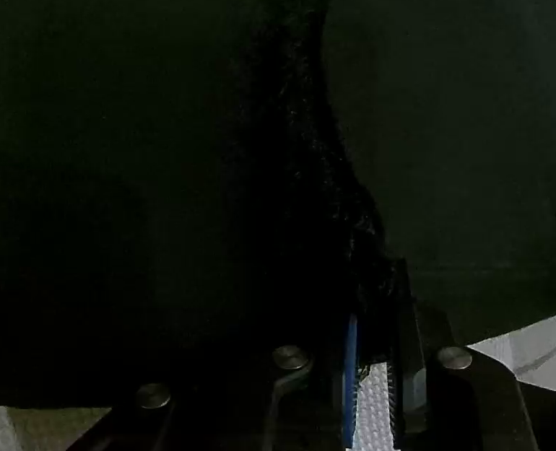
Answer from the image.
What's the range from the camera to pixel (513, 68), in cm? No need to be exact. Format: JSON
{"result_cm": 15}
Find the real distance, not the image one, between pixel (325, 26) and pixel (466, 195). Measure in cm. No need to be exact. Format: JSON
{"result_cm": 8}
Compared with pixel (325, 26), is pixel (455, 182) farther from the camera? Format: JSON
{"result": true}
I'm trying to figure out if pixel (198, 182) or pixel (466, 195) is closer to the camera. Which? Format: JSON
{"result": "pixel (198, 182)"}
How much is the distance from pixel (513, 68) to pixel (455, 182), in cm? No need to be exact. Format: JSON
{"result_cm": 6}
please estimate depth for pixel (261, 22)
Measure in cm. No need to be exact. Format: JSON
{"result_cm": 11}
